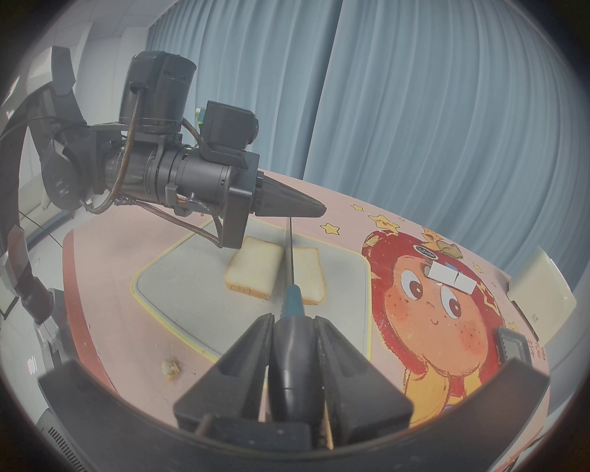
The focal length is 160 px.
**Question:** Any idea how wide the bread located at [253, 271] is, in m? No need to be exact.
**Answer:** 0.05 meters, roughly.

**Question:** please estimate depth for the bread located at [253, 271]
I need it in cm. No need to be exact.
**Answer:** That's 17 centimeters.

